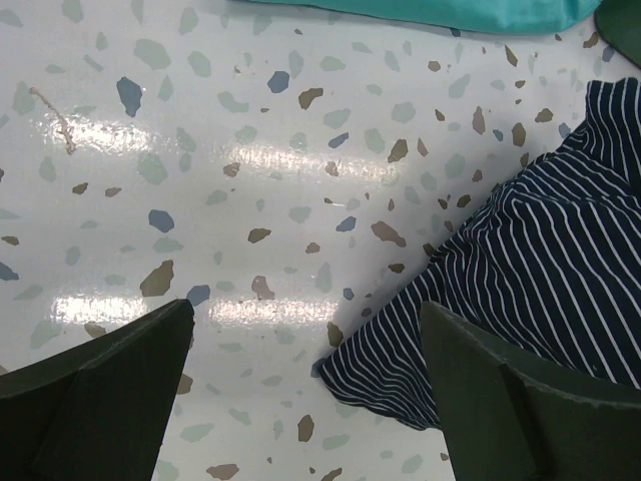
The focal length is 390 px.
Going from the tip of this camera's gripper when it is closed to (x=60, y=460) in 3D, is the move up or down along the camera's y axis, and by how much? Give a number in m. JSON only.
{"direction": "down", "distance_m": 0.016}

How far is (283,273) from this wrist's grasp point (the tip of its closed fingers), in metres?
0.117

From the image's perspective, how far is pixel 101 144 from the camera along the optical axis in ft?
0.727

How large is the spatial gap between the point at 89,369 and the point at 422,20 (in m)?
0.280

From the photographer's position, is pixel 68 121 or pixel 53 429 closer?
pixel 53 429

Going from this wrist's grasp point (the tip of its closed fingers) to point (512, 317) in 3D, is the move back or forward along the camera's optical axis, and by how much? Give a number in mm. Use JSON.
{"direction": "forward", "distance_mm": 51}

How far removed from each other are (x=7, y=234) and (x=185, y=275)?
0.314 ft

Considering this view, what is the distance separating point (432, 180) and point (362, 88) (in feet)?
0.277

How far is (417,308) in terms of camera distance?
245mm

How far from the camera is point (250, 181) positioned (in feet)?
0.821

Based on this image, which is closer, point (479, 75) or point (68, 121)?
point (68, 121)

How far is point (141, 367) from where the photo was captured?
10.5 centimetres

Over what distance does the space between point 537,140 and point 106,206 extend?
32.3 cm

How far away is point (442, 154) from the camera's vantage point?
0.960 feet

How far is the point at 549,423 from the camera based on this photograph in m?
0.065

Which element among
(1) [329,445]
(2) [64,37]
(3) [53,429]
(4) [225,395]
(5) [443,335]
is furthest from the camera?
(1) [329,445]

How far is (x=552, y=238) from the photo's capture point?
193 mm

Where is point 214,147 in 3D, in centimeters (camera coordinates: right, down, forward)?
(-6.9, -5.9, 24.1)

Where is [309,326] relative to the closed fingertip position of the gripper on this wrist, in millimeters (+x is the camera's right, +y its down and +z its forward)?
(-4, 33, 125)

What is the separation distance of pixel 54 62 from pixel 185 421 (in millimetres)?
226

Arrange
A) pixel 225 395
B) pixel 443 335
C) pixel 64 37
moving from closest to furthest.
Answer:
pixel 443 335
pixel 64 37
pixel 225 395

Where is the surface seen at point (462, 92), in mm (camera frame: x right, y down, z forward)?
(102, -114, 293)

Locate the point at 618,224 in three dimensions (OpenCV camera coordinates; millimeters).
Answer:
(135, -9, 179)

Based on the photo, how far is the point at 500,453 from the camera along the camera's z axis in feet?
0.271

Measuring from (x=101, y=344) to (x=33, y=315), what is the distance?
0.165 metres

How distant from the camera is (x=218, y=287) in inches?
9.86
